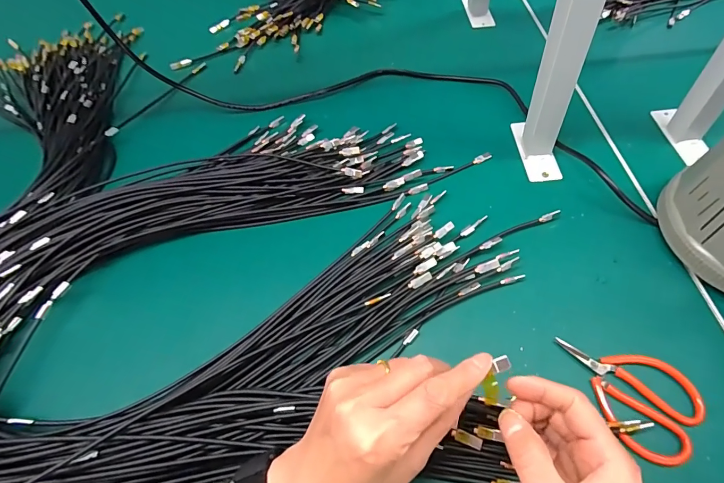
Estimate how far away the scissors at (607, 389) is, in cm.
31.6
